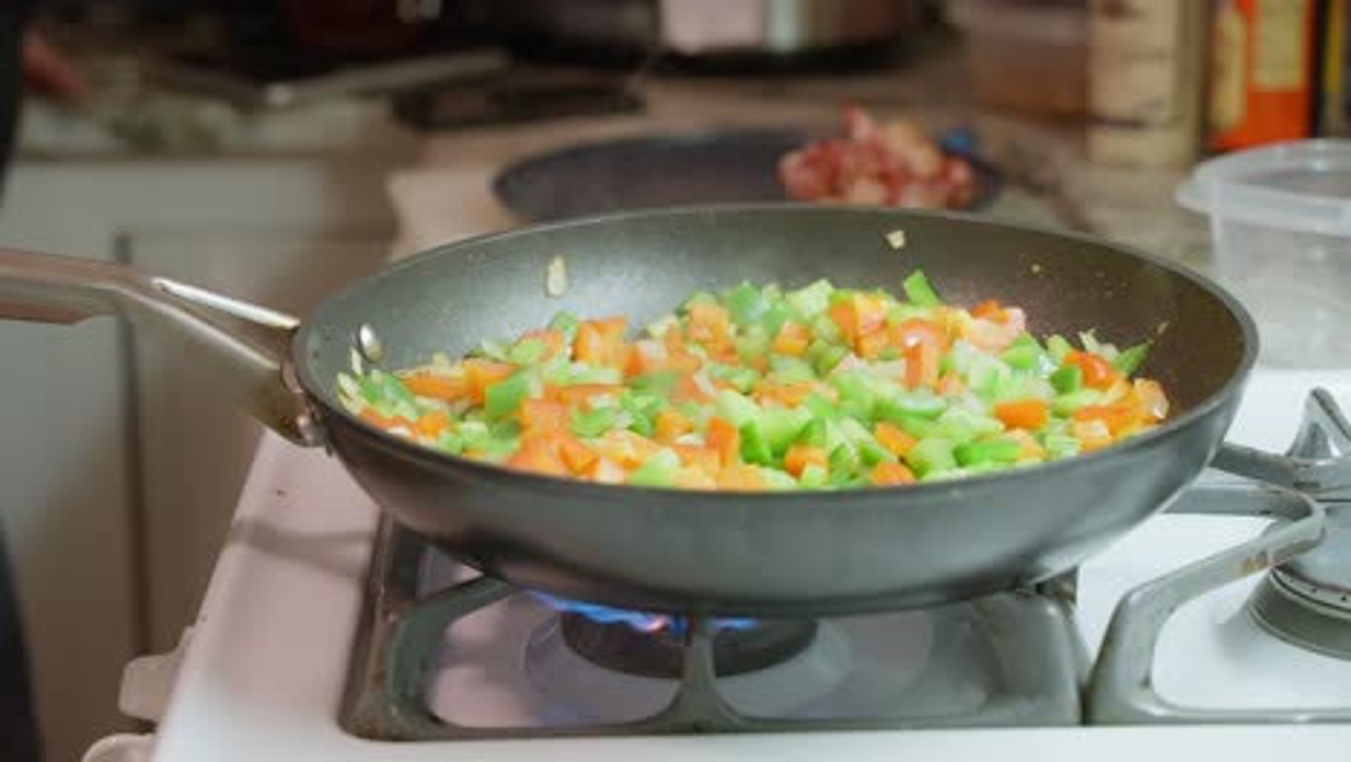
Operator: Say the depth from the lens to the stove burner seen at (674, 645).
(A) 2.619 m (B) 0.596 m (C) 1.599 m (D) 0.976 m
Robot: D
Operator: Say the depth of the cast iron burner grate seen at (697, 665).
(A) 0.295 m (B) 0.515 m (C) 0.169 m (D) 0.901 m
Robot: D
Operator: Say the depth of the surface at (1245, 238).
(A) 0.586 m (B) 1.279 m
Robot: B
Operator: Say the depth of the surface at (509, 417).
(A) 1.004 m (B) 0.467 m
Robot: A
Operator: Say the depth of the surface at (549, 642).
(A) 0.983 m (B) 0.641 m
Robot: A
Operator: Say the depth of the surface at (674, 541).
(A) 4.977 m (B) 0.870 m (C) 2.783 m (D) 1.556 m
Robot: B
